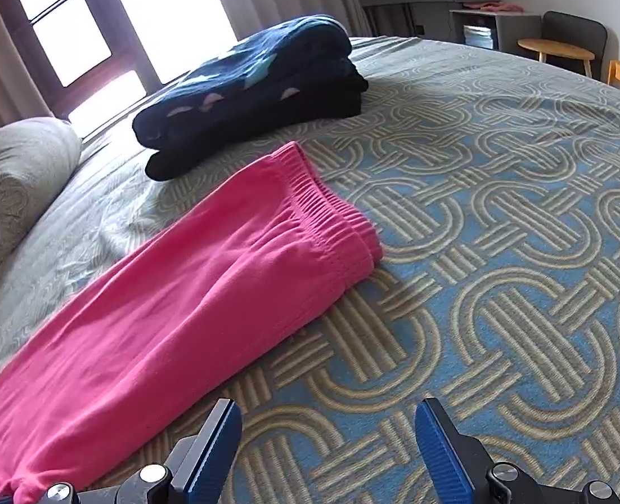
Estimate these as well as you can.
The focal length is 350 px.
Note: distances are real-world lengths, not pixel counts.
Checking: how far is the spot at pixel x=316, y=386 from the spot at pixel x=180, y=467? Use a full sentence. The real-world distance between the spot at pixel x=316, y=386 and the spot at pixel x=180, y=467 is approximately 3.7 inches.
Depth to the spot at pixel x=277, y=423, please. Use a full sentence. Measured from the camera, the spot at pixel x=277, y=423 is 5.9 inches away.
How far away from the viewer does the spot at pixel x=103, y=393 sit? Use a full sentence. The spot at pixel x=103, y=393 has a depth from the camera of 7.7 inches.
